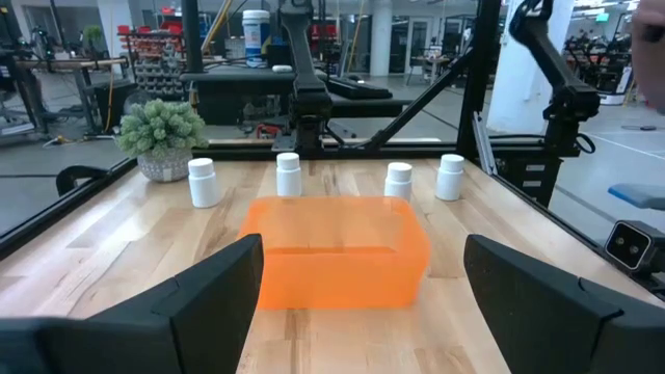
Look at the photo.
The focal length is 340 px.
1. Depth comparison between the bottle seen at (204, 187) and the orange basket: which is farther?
The bottle.
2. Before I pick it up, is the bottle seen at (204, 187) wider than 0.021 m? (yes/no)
Yes.
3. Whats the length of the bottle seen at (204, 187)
0.080 m.
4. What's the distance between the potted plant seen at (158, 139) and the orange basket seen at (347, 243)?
0.408 m.
